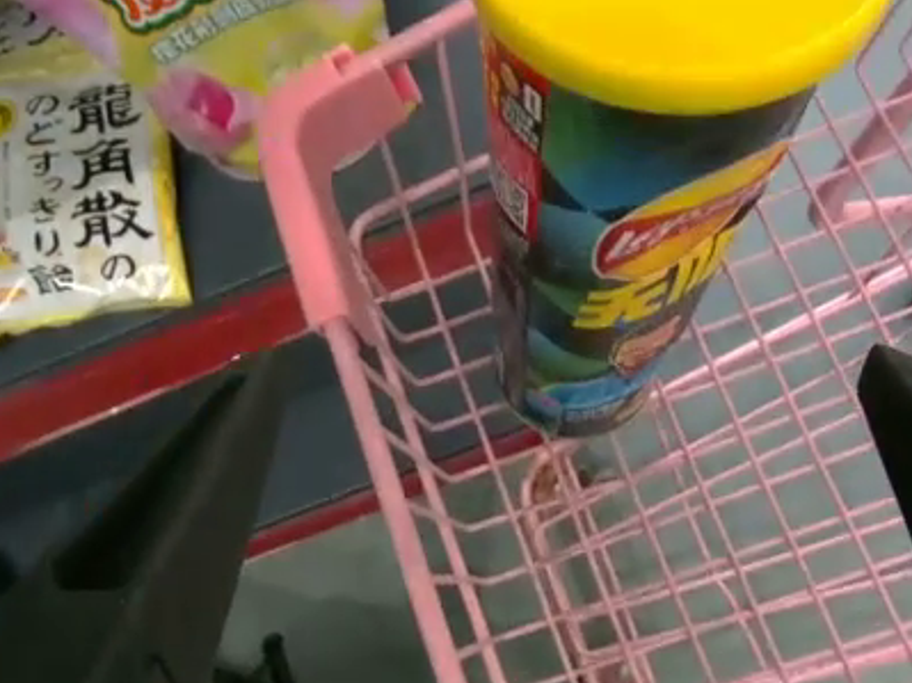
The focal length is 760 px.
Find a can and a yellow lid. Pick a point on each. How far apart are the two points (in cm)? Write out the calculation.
Can: at (648, 81), depth ≈ 10.6 cm
Yellow lid: at (700, 51), depth ≈ 10.6 cm
Gap across the image ≈ 0.8 cm
Depth gap = 10.6 - 10.6 = 0.0 cm
Straight-line distance = √(gap across the image² + depth gap²) = √(0.8² + 0.0²) = 0.8 cm
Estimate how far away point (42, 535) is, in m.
0.865
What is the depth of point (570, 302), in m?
0.181
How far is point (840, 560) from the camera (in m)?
0.855
